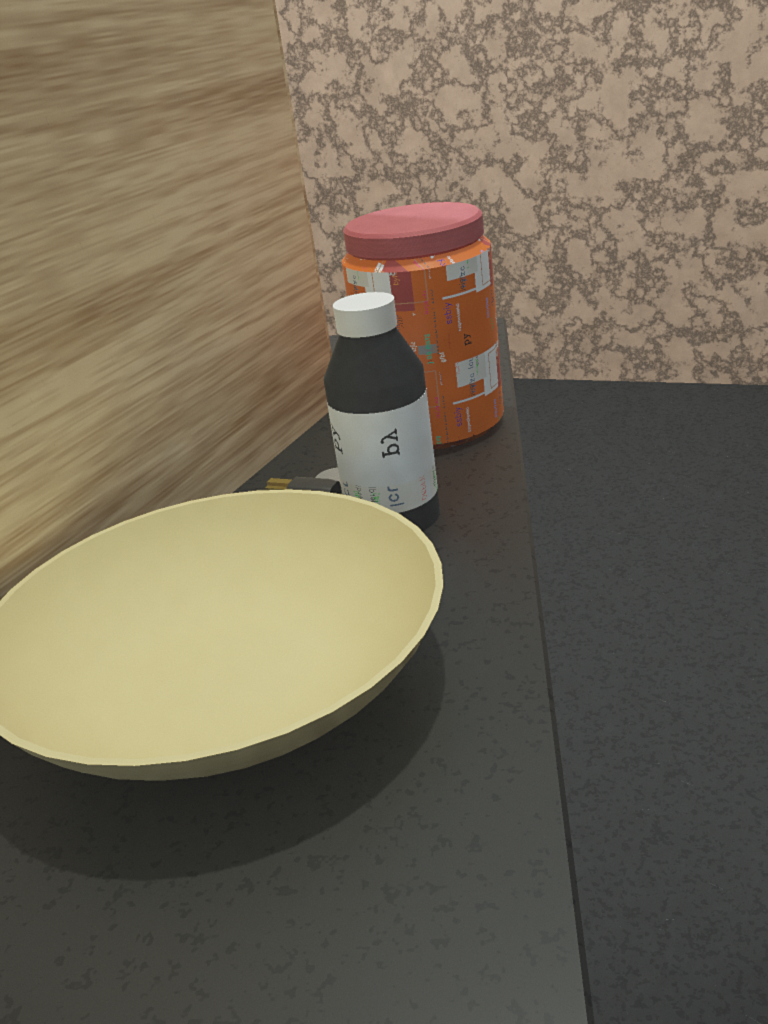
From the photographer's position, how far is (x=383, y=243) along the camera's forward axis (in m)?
0.54

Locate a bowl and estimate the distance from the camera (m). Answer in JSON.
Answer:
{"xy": [212, 633], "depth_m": 0.438}

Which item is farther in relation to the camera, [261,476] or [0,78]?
[261,476]

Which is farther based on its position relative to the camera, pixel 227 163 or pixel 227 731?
pixel 227 163

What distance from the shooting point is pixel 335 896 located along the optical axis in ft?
1.00

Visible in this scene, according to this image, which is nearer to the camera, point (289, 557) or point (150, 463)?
point (289, 557)

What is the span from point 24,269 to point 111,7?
5.37 inches

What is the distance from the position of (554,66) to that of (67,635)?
2471 millimetres

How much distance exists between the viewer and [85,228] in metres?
0.45

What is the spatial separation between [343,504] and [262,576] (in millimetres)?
53

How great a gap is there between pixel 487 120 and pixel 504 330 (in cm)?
207.9

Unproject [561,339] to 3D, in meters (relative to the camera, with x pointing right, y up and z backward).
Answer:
(0.526, 0.511, -2.849)

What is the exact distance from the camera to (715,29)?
2.32m

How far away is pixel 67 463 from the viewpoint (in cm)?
45.2

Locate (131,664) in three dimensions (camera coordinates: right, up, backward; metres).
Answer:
(-0.111, -0.067, -0.424)

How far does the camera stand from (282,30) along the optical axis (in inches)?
107.63

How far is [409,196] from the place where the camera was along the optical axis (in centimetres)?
282.2

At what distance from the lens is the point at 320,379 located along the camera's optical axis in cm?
65.5
